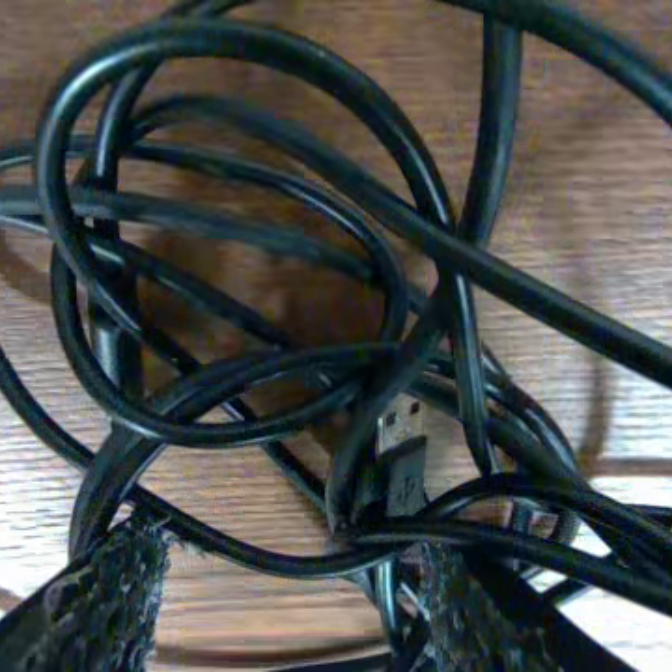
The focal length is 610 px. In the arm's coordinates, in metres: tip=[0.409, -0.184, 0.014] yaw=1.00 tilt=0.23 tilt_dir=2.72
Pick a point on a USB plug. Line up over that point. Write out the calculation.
USB plug: at (400, 432)
Spot straight below the gripper: (305, 485)
Error right in the picture ~ 0.017 m
Error up in the picture ~ 0.013 m
Picture right, in the arm's axes = (cos(yaw), sin(yaw)) = (cos(1.00), sin(1.00)) = (0.540, 0.841)
Picture up, in the arm's axes = (-sin(yaw), cos(yaw)) = (-0.841, 0.540)
Move = error right * picture right + error up * picture up = 0.017 * (0.540, 0.841) + 0.013 * (-0.841, 0.540) = (-0.002, 0.021) m
New position = tip + move = (0.409, -0.184) + (-0.002, 0.021) = (0.407, -0.163) m
Length of the move = sqrt((-0.002)**2 + 0.021**2) = 0.021 m
Lined up already (within 0.02 m)? 0.021 >= 0.02, so no
